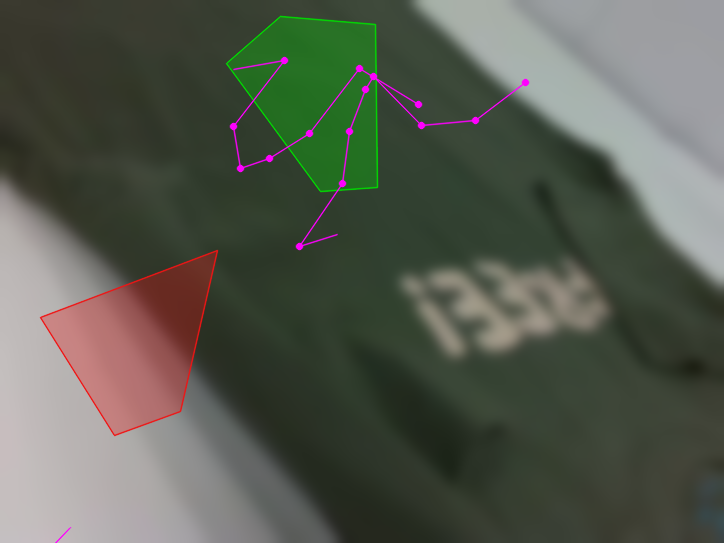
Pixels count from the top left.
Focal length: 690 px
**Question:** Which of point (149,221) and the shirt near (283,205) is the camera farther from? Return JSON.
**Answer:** {"answer": "shirt near (283,205)"}

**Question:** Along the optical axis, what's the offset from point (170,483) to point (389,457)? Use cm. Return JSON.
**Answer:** {"answer_cm": 3.1}

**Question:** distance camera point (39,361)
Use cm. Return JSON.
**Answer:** {"answer_cm": 21.5}

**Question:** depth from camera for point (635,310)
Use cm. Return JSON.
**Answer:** {"answer_cm": 43.7}

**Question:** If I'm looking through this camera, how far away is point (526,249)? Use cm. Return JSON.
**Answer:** {"answer_cm": 43.1}

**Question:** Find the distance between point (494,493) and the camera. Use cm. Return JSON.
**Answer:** {"answer_cm": 26.0}

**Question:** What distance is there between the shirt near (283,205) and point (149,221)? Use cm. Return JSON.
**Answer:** {"answer_cm": 8.1}

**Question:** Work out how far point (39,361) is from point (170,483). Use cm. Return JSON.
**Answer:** {"answer_cm": 5.6}

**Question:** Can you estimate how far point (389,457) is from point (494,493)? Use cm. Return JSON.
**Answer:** {"answer_cm": 5.1}

